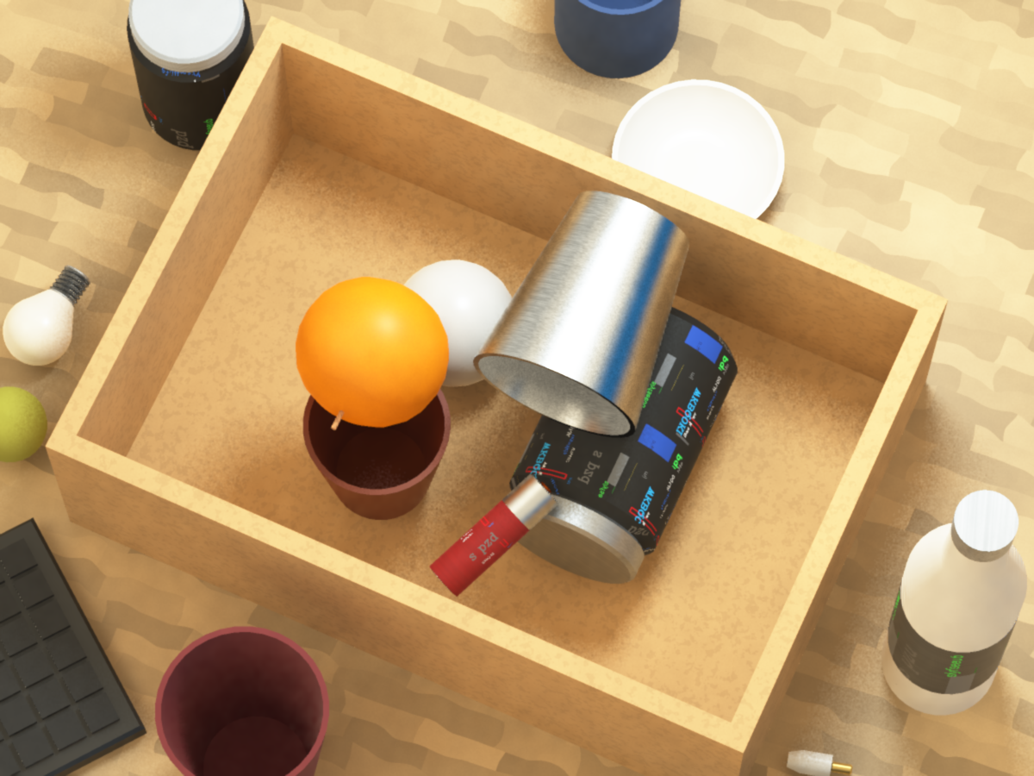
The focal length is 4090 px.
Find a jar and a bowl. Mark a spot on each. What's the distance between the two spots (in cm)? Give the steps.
Jar: pixel (187, 62), depth ≈ 212.4 cm
Bowl: pixel (705, 143), depth ≈ 222.7 cm
Offset across the image ≈ 27.6 cm
Depth offset = 222.7 - 212.4 = 10.3 cm
Straight-line distance = sqrt(offset across the image^2 + depth offset^2) = sqrt(27.6^2 + 10.3^2) = 29.5 cm
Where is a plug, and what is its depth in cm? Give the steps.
Position in the image: (816, 764)
Edges: (787, 759), (851, 769)
Apparent span = sqrt((851 - 787)^2 + (769 - 759)^2) = 65 px
True span ≈ 3.3 cm
Depth = focal length * true span / apparent span = 4090 * 3.3 / 65 = 207.6 cm
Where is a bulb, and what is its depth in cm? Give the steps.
Position in the image: (45, 320)
Edges: (13, 355), (89, 279)
Apparent span = sqrt((89 - 13)^2 + (355 - 279)^2) = 107 px
True span ≈ 5.9 cm
Depth = focal length * true span / apparent span = 4090 * 5.9 / 107 = 225.5 cm
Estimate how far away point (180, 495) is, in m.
2.036
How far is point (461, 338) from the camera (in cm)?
212.5
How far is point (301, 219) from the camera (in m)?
2.213
